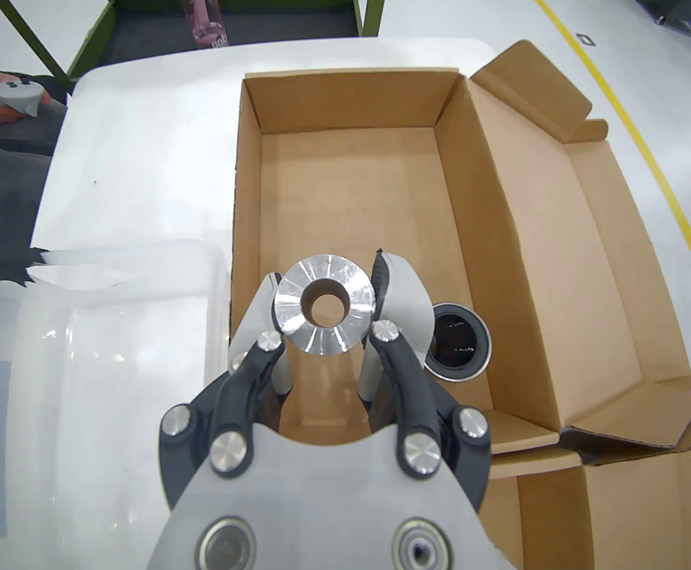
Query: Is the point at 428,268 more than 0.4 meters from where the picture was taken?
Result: No
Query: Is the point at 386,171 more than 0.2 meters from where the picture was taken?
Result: Yes
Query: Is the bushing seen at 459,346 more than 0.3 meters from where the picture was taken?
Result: No
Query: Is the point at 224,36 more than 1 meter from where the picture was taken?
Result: No
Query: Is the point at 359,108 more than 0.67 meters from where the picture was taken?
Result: No
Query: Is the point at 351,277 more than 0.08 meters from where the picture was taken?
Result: Yes
